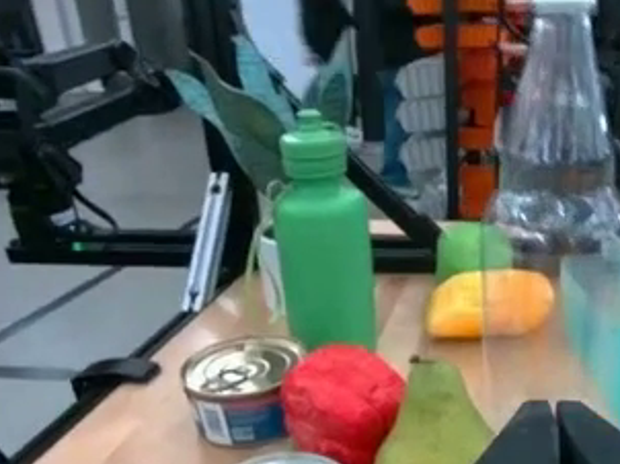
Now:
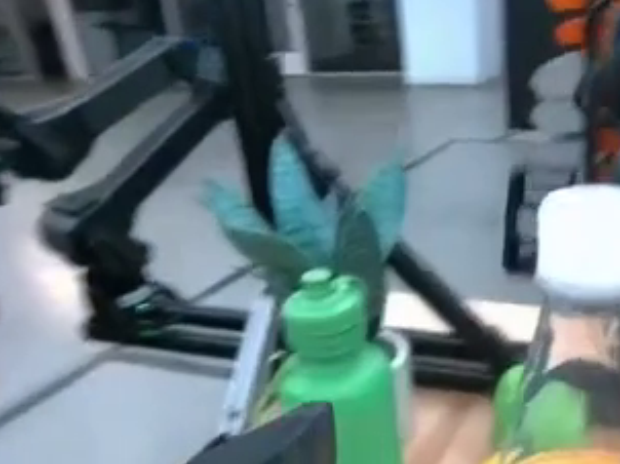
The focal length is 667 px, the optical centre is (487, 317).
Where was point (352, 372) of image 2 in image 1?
[336, 195]
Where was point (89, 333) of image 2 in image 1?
[11, 259]
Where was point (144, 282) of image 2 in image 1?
[73, 205]
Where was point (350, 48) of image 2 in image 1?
hidden
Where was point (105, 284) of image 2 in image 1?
[36, 202]
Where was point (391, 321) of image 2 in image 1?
hidden
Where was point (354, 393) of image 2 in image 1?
[340, 210]
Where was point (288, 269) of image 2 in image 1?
[262, 138]
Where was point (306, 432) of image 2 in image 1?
on the gripper
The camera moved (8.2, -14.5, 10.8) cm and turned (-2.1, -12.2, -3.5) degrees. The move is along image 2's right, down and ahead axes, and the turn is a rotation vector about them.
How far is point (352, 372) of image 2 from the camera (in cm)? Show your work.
Match in image 1: (336, 195)
Lens distortion: small
Corrected for the turn = (336, 195) rotated by (2.1, 12.2, 3.5) degrees = (488, 168)
Shift in y = 168 - 372 = -204 px
Pixels from centre = 168 - 317 = -149 px
Depth = (focal length · move down - pixels from centre · move ahead) / shift = (667 · (-14.5) - (-149) · 10.8) / (-204) = (-9671.5 - (-1609.2)) / (-204) = -8062.3 / (-204) = 39.5 cm
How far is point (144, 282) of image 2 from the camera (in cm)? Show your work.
Match in image 1: (73, 205)
Lens distortion: small
Corrected for the turn = (73, 205) rotated by (2.1, 12.2, 3.5) degrees = (254, 173)
Shift in x = 254 - 144 = 110 px
Pixels from centre = 254 - 487 = -233 px
Depth = (focal length · move right - pixels from centre · move ahead) / shift = (667 · 8.2 - (-233) · 10.8) / 110 = (5469.4 - (-2516.4)) / 110 = 7985.8 / 110 = 72.6 cm
